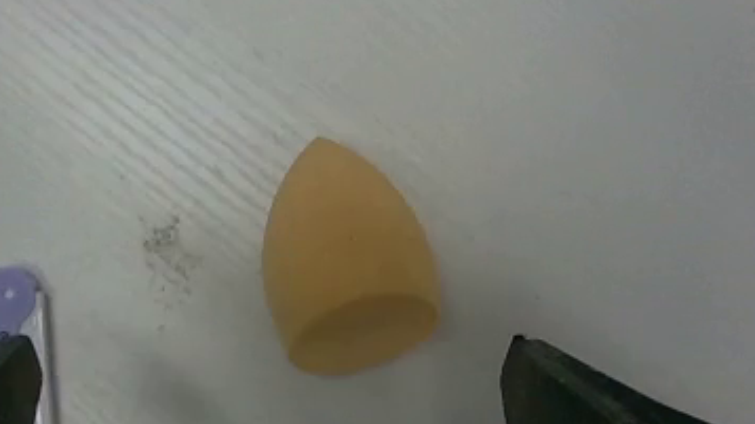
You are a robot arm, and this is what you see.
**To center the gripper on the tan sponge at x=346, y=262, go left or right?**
I'd say right.

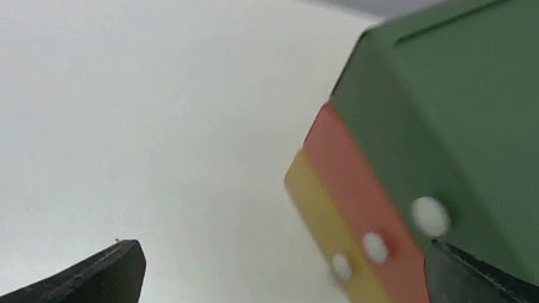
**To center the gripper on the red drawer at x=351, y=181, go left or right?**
I'd say right.

